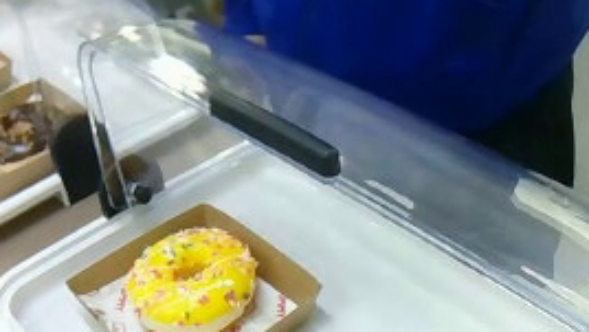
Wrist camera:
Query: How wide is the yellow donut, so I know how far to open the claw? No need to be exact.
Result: 87 mm
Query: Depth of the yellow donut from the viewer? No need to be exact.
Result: 540 mm
